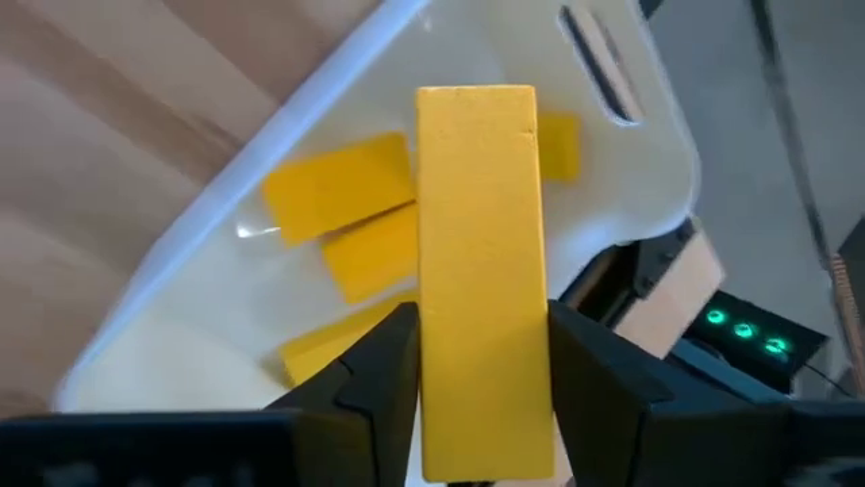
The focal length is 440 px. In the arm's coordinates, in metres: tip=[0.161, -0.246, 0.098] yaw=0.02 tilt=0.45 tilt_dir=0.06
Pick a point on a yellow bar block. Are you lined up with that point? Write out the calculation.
Yellow bar block: pixel (484, 353)
Going straight down, the gripper lands at: (482, 320)
Gap right in the picture ≈ -0.008 m
Gap up in the picture ≈ 0.001 m
Picture right, in the arm's axes = (cos(yaw), sin(yaw)) = (cos(0.02), sin(0.02)) = (1.000, 0.020)
Picture up, in the arm's axes = (-sin(yaw), cos(yaw)) = (-0.020, 1.000)
Move = gap right × picture right + gap up × picture up = -0.008 × (1.000, 0.020) + 0.001 × (-0.020, 1.000) = (-0.008, 0.001) m
New position = tip + move = (0.161, -0.246) + (-0.008, 0.001) = (0.153, -0.245) m
Length of the move = √((-0.008)² + 0.001²) = 0.008 m
Lined up (within 0.02 m)? 0.008 < 0.02, so yes
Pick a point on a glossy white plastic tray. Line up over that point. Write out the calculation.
Glossy white plastic tray: pixel (230, 292)
Going straight down, the gripper lands at: (482, 320)
Gap right in the picture ≈ -0.059 m
Gap up in the picture ≈ -0.030 m, after correcting for the viewing angle (in raw pixels, the point is above the landing spot)
Picture right, in the arm's axes = (cos(yaw), sin(yaw)) = (cos(0.02), sin(0.02)) = (1.000, 0.020)
Picture up, in the arm's axes = (-sin(yaw), cos(yaw)) = (-0.020, 1.000)
Move = gap right × picture right + gap up × picture up = -0.059 × (1.000, 0.020) + (-0.030) × (-0.020, 1.000) = (-0.058, -0.031) m
New position = tip + move = (0.161, -0.246) + (-0.058, -0.031) = (0.103, -0.277) m
Length of the move = √((-0.058)² + (-0.031)²) = 0.066 m
Lined up to begin with (within 0.02 m)? 0.066 ≥ 0.02, so no
